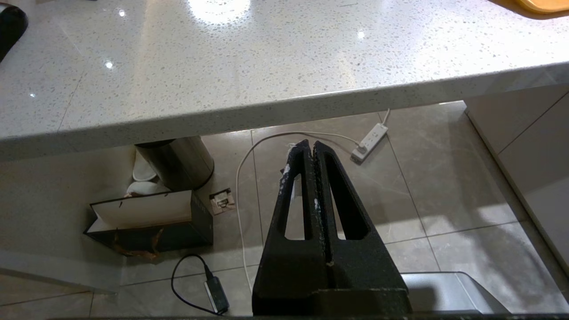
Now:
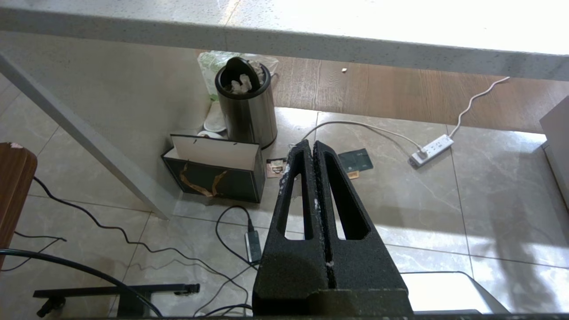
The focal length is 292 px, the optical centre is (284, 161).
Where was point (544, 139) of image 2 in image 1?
[465, 105]
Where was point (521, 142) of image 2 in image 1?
[447, 112]
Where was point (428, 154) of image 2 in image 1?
[367, 147]
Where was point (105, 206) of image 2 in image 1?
[37, 300]
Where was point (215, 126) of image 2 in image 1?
[145, 173]
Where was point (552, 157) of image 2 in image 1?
[475, 120]
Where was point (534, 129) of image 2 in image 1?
[455, 95]
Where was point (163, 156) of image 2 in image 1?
[87, 232]
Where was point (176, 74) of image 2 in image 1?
hidden
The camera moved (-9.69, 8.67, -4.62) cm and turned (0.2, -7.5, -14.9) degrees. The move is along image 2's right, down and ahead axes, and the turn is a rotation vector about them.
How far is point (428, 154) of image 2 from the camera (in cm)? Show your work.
Match in image 1: (367, 147)
Lens distortion: small
Corrected for the turn = (367, 147) rotated by (-0.2, 7.5, 14.9) degrees = (410, 175)
Parallax in y = 175 - 154 = 21 px
Pixels from centre = 175 - 161 = 14 px
Depth = (focal length * move down - pixels from centre * move ahead) / parallax = (292 * 8.67 - 14 * (-4.62)) / 21 = (2531.64 - (-64.68)) / 21 = 2596.32 / 21 = 123.6 cm
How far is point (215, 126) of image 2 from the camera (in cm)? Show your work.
Match in image 1: (145, 173)
Lens distortion: small
Corrected for the turn = (145, 173) rotated by (-0.2, 7.5, 14.9) degrees = (190, 144)
Parallax in x = 190 - 215 = -25 px
Pixels from centre = 190 - 284 = -94 px
Depth = (focal length * move right - pixels from centre * move ahead) / parallax = (292 * (-9.69) - (-94) * (-4.62)) / (-25) = (-2829.48 - 434.28) / (-25) = -3263.76 / (-25) = 130.6 cm
